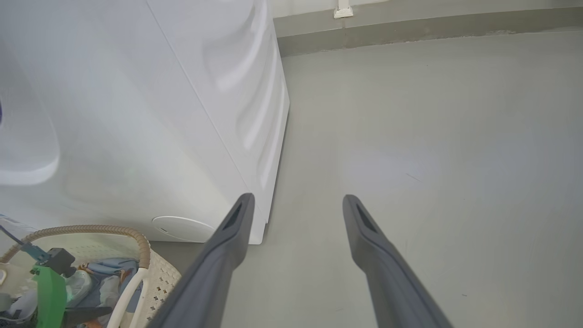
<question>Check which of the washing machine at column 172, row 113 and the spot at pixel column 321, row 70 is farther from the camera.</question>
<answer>the spot at pixel column 321, row 70</answer>
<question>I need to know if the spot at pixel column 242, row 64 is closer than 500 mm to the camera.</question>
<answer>yes</answer>
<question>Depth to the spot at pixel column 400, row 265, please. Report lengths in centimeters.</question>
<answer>7 cm</answer>
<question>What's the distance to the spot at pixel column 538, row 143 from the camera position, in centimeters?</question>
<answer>41 cm</answer>
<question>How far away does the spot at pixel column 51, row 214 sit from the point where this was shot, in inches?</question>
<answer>12 in</answer>
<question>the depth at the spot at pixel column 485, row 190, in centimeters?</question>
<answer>37 cm</answer>
